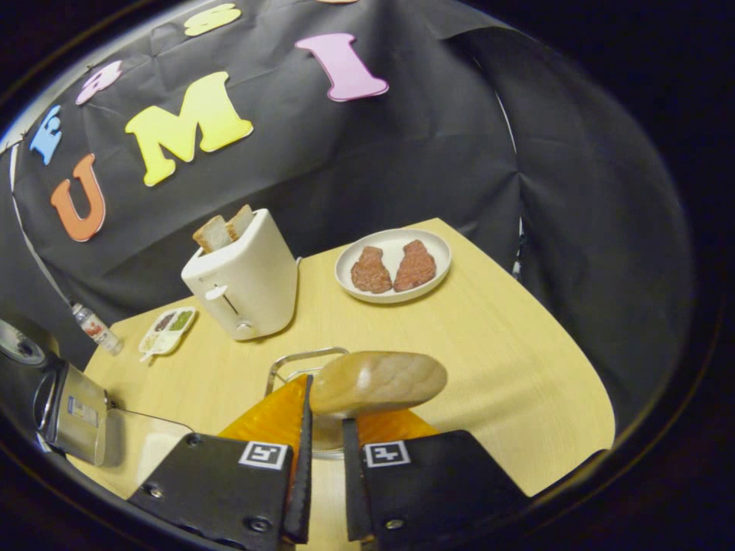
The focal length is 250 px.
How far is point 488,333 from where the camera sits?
26.2 cm

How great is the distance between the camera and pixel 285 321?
36.1 cm

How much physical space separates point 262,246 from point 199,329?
268 millimetres

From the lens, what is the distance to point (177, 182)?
1.537 feet

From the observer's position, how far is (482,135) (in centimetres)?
57.1

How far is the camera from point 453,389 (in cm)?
21.6

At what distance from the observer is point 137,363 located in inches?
13.45

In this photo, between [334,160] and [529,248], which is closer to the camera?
[334,160]

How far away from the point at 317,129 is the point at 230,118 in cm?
23.3

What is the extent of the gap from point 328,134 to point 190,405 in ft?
2.312

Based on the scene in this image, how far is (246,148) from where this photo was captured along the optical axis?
48.7 centimetres

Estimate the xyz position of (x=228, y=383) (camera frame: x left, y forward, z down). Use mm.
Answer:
(194, 283, 180)

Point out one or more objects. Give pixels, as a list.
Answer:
- wire-rimmed holder [301,360]
- wooden spoon [378,382]

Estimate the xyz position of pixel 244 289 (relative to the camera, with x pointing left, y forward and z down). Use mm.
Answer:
(164, 303, 22)

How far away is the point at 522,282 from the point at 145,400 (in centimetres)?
122.2

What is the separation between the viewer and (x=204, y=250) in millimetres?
341

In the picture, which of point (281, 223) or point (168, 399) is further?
point (281, 223)

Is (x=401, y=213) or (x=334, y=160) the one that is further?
(x=401, y=213)
